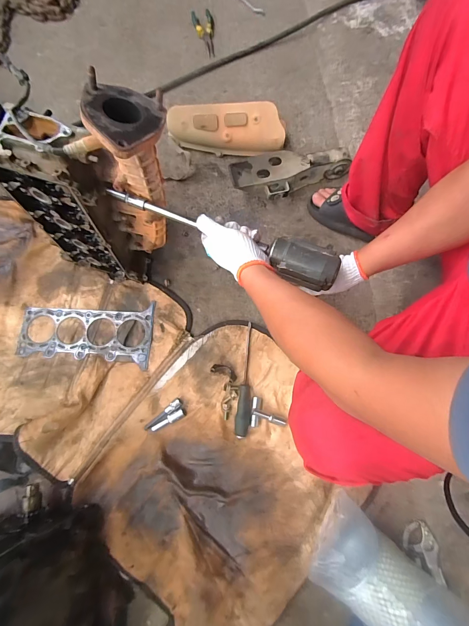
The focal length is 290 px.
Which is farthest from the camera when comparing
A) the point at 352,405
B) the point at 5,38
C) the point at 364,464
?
the point at 5,38

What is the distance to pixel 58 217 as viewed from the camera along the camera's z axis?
22.18 inches

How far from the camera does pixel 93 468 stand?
62.4 centimetres

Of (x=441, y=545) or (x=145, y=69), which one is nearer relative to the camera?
(x=441, y=545)

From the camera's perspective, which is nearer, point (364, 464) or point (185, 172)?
point (364, 464)

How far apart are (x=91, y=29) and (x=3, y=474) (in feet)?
4.61

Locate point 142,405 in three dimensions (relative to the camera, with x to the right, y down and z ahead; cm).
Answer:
(-21.1, 21.2, 67.2)

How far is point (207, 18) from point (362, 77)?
0.58 meters

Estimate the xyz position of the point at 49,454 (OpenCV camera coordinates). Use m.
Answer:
(-0.398, 0.303, 0.629)

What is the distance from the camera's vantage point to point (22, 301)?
74.3 centimetres

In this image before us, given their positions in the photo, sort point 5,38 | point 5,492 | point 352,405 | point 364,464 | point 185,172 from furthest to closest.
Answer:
point 5,38 > point 185,172 > point 5,492 > point 364,464 > point 352,405

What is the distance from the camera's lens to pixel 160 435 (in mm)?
656

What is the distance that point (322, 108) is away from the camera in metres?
0.90

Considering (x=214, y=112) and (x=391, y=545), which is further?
(x=214, y=112)

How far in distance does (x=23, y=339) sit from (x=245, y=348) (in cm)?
54.4

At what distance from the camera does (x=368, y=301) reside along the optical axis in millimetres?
745

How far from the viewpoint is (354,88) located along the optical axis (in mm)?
865

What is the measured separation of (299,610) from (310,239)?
2.711ft

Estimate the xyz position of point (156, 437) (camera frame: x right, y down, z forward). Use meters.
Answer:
(-0.174, 0.279, 0.656)

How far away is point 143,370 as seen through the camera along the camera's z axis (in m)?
0.69

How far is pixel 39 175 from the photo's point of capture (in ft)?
1.49

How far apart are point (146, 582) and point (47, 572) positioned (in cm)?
18.9

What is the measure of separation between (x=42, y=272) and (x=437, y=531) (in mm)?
1083
